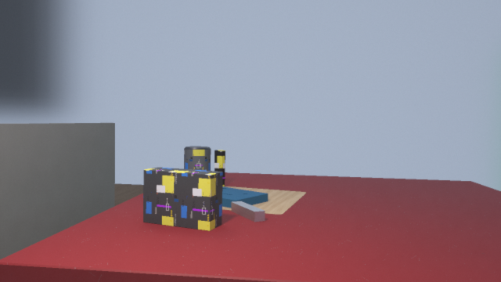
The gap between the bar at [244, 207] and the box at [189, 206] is 6.4 centimetres.
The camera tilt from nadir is 87 deg.
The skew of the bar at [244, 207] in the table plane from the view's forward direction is 28 deg.
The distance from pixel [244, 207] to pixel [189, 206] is 13.3 centimetres.
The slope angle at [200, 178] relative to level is 90 deg.
